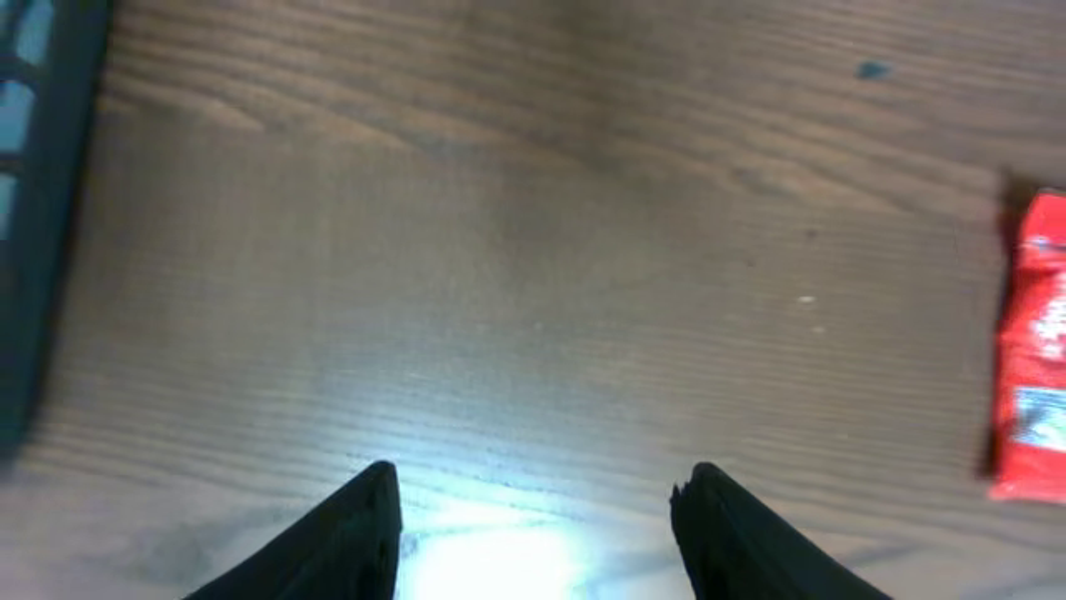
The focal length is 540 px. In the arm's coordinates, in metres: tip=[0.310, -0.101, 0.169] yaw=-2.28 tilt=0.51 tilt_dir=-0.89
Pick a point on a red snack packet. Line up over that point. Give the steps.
Red snack packet: at (1030, 382)
Spot straight below the gripper: (497, 381)
Error right in the picture ~ 0.282 m
Error up in the picture ~ 0.001 m
Picture right, in the arm's axes = (cos(yaw), sin(yaw)) = (cos(-2.28), sin(-2.28)) = (-0.651, -0.759)
Picture up, in the arm's axes = (-sin(yaw), cos(yaw)) = (0.759, -0.651)
Move = error right * picture right + error up * picture up = 0.282 * (-0.651, -0.759) + 0.001 * (0.759, -0.651) = (-0.183, -0.215) m
New position = tip + move = (0.310, -0.101) + (-0.183, -0.215) = (0.127, -0.316) m
Distance to move = sqrt((-0.183)**2 + (-0.215)**2) = 0.282 m
Lined up to begin with (within 0.02 m)? 0.282 >= 0.02, so no
